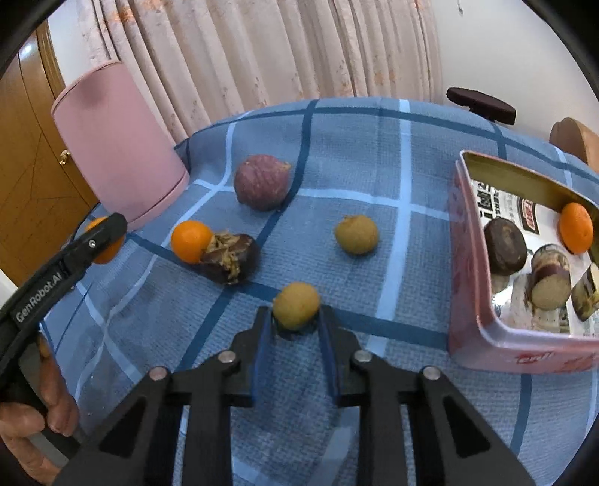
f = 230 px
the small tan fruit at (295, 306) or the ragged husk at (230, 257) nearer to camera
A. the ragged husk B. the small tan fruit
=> B
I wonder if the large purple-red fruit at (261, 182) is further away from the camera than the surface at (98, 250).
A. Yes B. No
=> A
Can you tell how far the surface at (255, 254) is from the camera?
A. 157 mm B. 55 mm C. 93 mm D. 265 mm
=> A
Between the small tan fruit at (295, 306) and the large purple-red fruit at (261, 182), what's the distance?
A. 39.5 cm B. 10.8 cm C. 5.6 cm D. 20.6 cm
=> B
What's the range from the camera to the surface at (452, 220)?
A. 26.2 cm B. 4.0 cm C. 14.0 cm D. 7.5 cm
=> C
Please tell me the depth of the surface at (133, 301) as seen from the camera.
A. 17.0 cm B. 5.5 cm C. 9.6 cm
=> A
